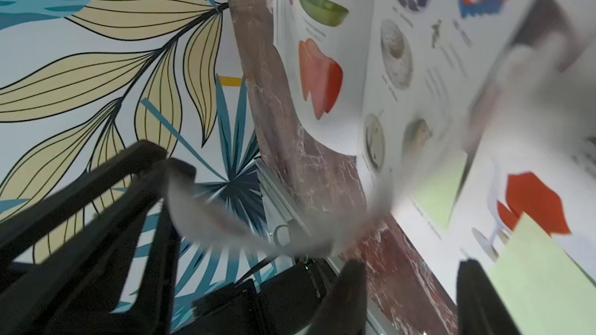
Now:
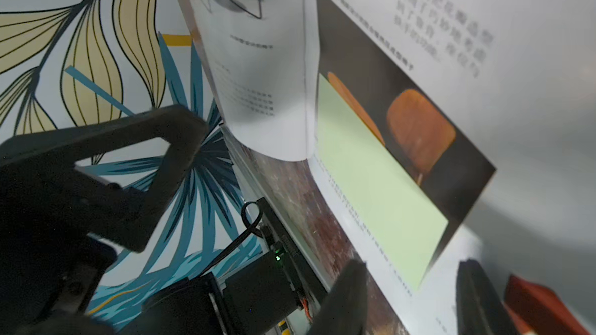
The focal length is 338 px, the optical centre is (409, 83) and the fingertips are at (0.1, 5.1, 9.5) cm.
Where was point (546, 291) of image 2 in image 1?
[528, 175]
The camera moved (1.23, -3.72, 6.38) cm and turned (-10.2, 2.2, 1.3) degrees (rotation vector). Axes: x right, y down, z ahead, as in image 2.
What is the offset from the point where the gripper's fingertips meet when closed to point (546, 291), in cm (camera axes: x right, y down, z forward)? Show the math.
Match in image 1: (528, 175)
Lens distortion: small
Corrected for the turn = (528, 175) rotated by (10.2, -2.2, -1.3) degrees = (511, 110)
Disparity in y = 110 − 291 = -181 px
Pixels from centre = 110 − 83 = 27 px
Depth = (focal length × move down − pixels from centre × move ahead) ÷ disparity = (338 × (-3.72) − 27 × 6.38) ÷ (-181) = (-1257.36 − 172.26) ÷ (-181) = -1429.62 ÷ (-181) = 7.9 cm
Right of the camera ≈ 3.2 cm
Down from the camera ≈ 4.5 cm
Offset = (right, down, depth) − fingertips = (3.2, 4.5, 7.9) − (0.1, 5.1, 9.5) = (3.1, -0.6, -1.6) cm
Between the fingers? maybe
